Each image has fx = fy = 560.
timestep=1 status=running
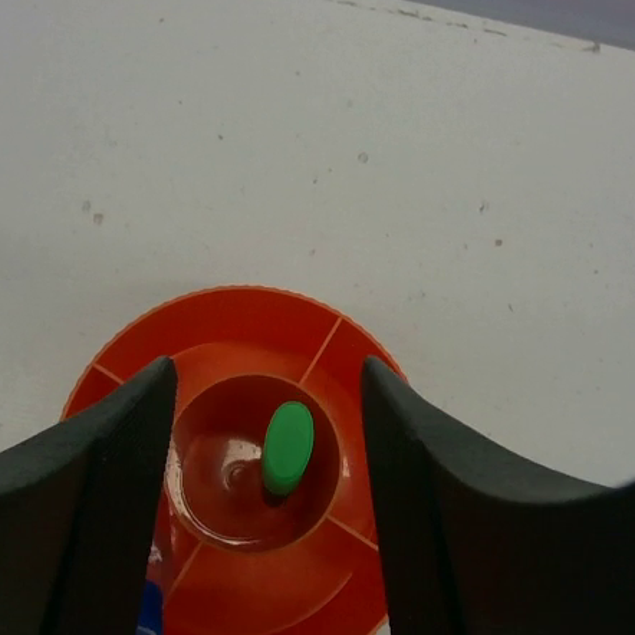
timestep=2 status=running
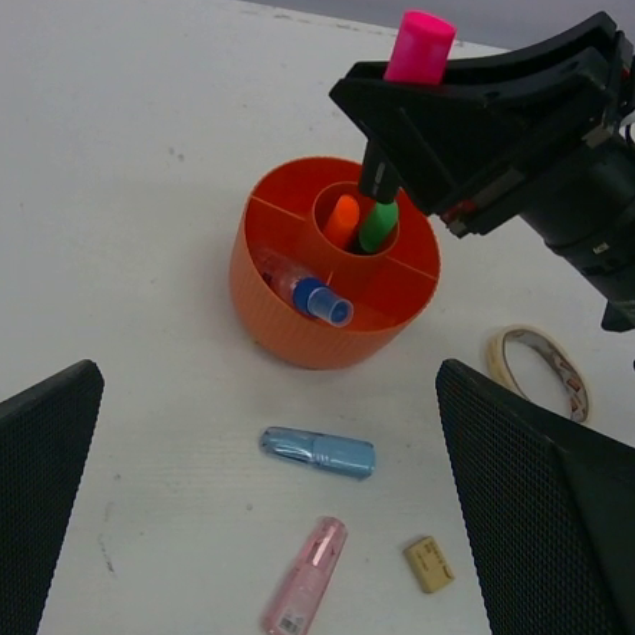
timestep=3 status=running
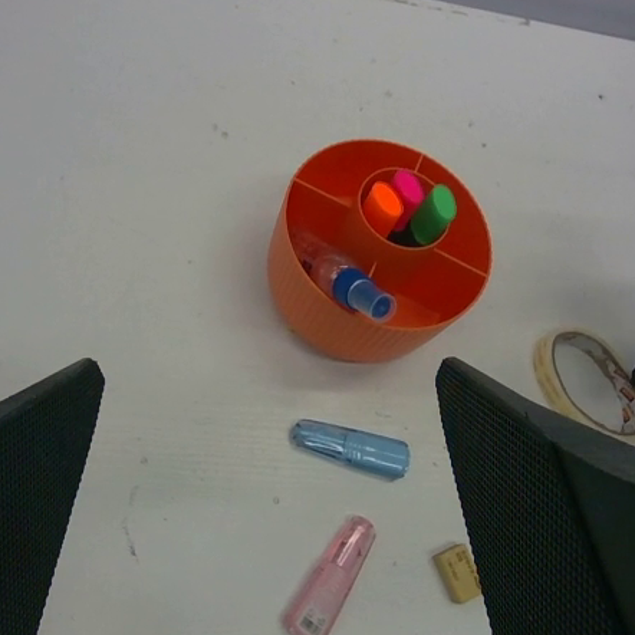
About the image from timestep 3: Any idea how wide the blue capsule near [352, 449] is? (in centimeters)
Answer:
2.5 cm
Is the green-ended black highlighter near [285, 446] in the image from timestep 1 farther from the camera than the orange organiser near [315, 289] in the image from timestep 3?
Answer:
Nope
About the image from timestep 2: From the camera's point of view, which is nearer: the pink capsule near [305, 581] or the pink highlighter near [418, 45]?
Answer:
The pink highlighter
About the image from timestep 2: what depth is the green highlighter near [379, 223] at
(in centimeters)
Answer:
37.1 cm
